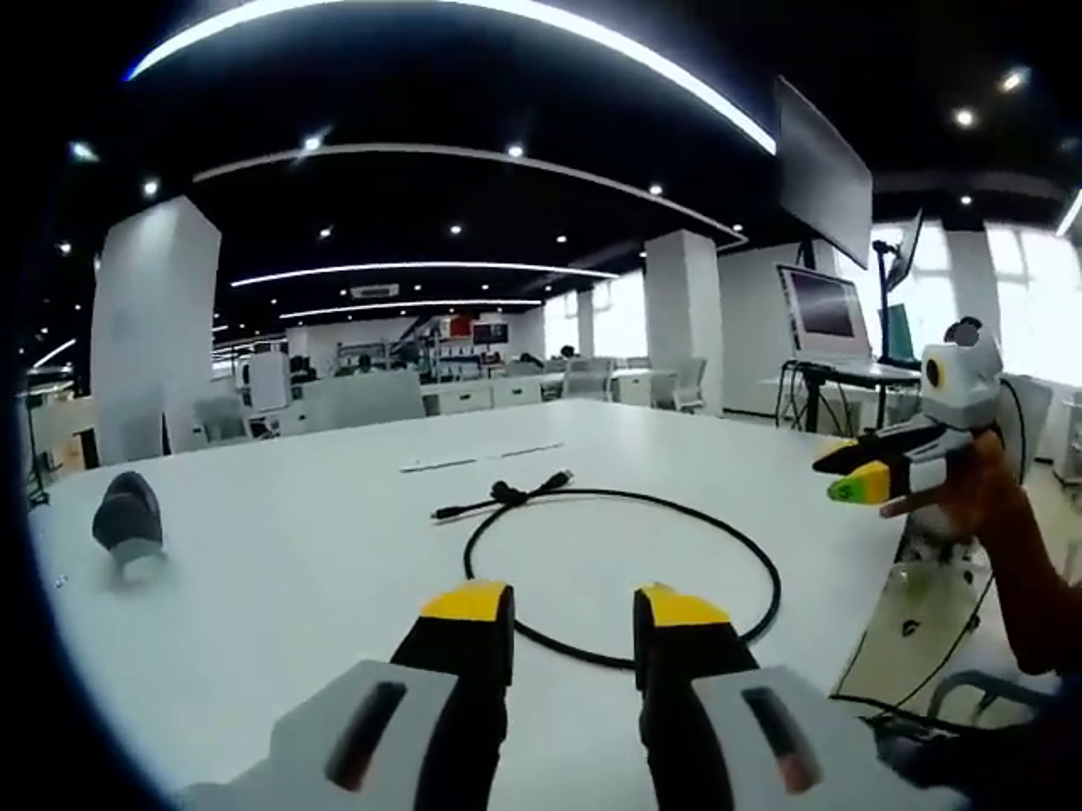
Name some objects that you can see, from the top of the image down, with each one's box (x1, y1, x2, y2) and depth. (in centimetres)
- computer monitor: [776, 264, 871, 360]; 69.3 cm
- office chair: [561, 358, 615, 402]; 290.2 cm
- office chair: [673, 358, 707, 414]; 365.6 cm
- office chair: [304, 370, 426, 433]; 109.5 cm
- white cabinet: [612, 370, 653, 407]; 326.4 cm
- white cabinet: [492, 378, 543, 407]; 267.5 cm
- white cabinet: [438, 380, 492, 416]; 252.5 cm

